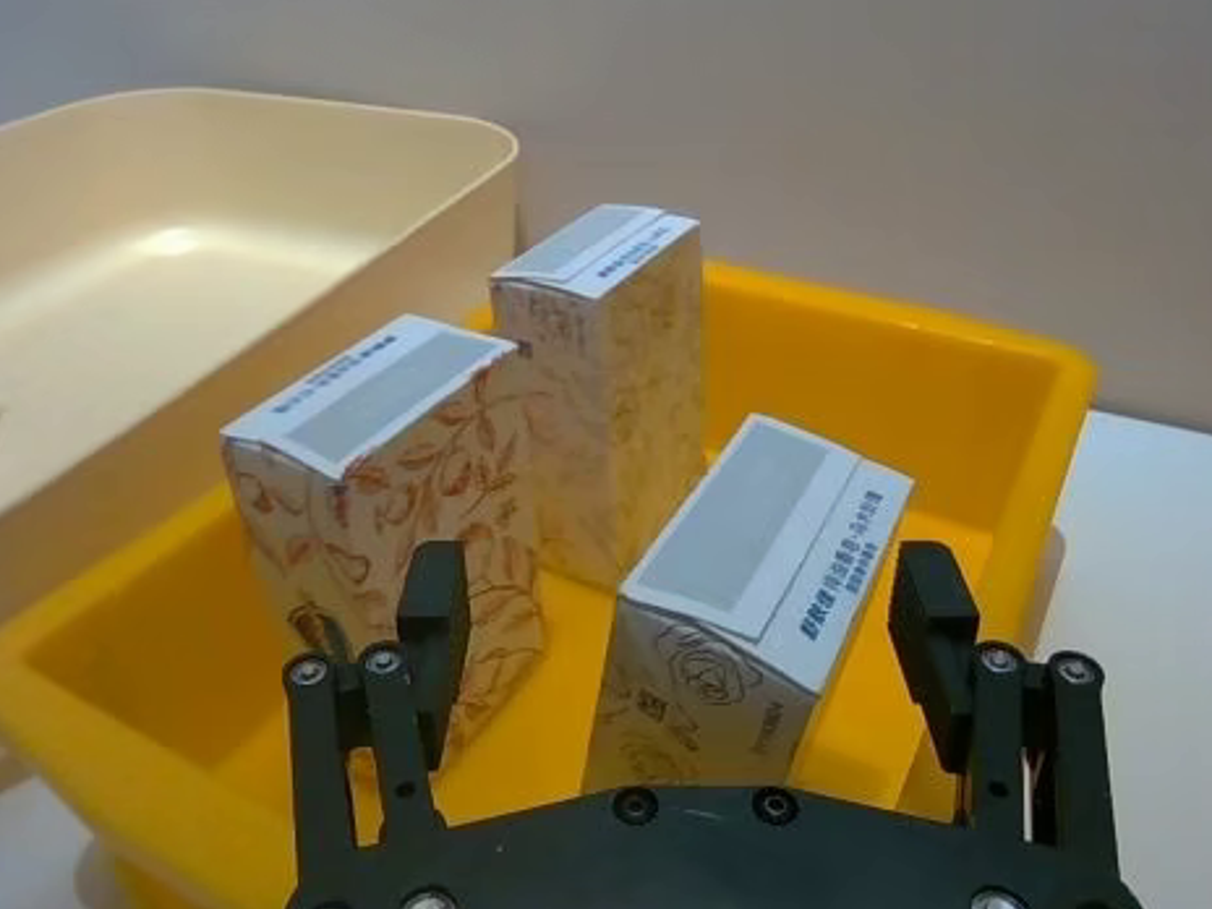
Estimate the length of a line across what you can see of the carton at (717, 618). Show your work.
True size ~ 3.5 cm
Edge pixels: (627, 579), (835, 671)
Apparent size = sqrt((835 - 627)**2 + (671 - 579)**2) = 227 px
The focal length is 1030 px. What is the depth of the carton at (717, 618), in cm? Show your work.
Distance = focal length * true size / apparent size = 1030 * 3.5 / 227 = 15.9 cm
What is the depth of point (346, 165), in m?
0.504
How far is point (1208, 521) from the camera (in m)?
0.343
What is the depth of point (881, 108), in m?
0.390
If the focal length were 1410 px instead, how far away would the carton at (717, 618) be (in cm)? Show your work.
Distance = focal length * true size / apparent size = 1410 * 3.5 / 227 = 21.7 cm
